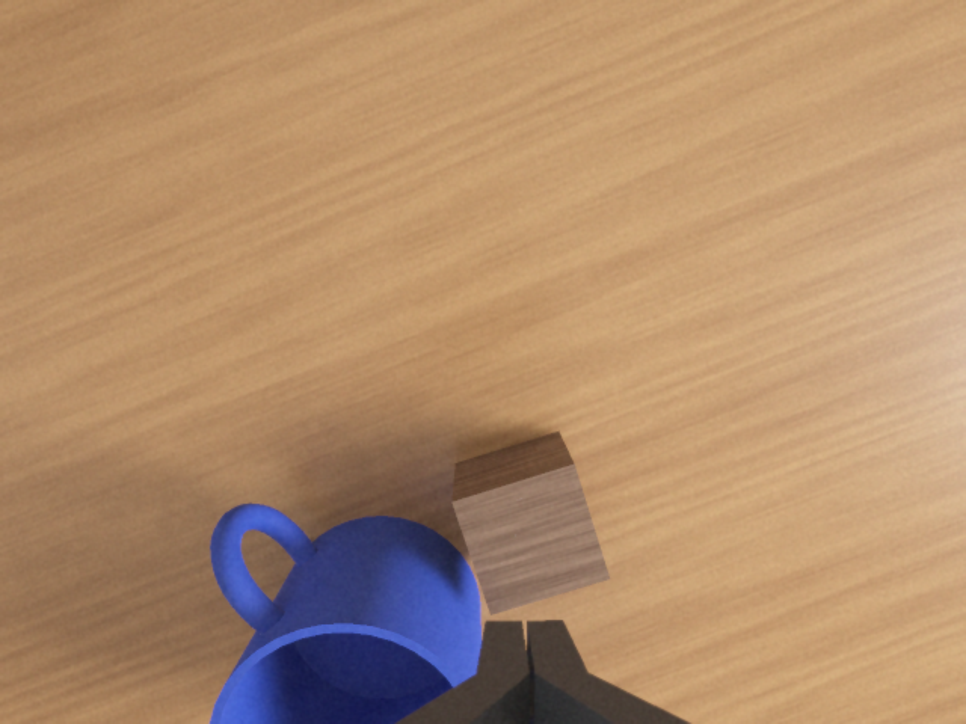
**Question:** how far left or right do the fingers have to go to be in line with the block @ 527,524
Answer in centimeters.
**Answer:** right 0.9 cm

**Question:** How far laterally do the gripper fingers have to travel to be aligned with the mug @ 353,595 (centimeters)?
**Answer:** left 5.0 cm

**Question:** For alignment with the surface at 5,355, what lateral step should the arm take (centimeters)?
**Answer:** left 20.5 cm

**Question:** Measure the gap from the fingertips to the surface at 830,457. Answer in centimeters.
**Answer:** 21.4 cm

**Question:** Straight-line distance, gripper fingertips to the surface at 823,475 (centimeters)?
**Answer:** 21.2 cm

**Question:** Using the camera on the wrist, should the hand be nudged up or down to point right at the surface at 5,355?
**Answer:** up

